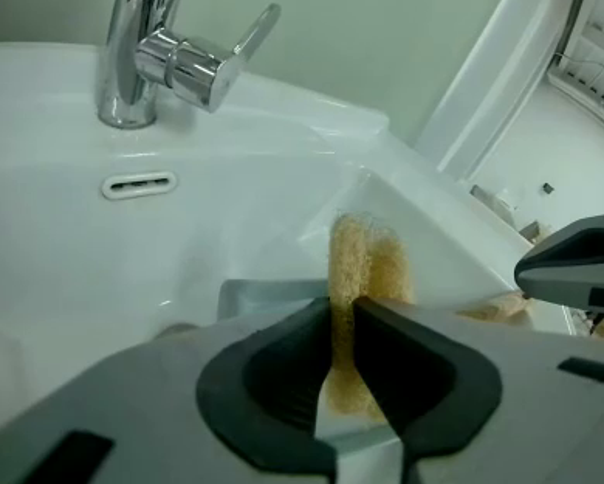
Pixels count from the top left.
> Depth-wise, the sponge at (366, 261) or point (423, 39): which comes first?
The closer one is the sponge at (366, 261).
> I need the actual distance from point (180, 244) to the sponge at (366, 261), not the on-screen one.
Estimated: 17.6 centimeters.
> what's the real distance point (425, 17) to point (423, 39)
Around 8.4 centimeters.
> Is the distance from the camera to point (172, 155) greater than the distance to point (347, 79)?
no
> Say the depth of point (231, 121).
Looks like 22.8 centimeters.
> Distance of point (180, 244) from the lens?
Approximately 21.4 centimeters.
> What's the z-distance of point (220, 2) from the camera?
About 23.4 centimeters from the camera.
